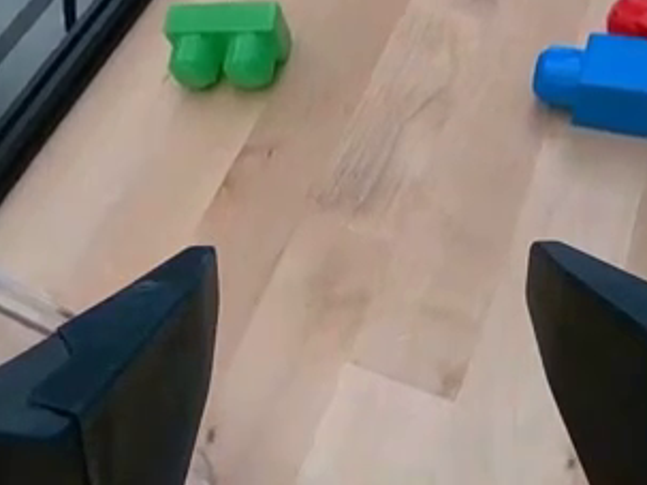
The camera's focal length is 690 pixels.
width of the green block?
0.041m
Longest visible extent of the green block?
0.064m
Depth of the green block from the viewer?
0.370m
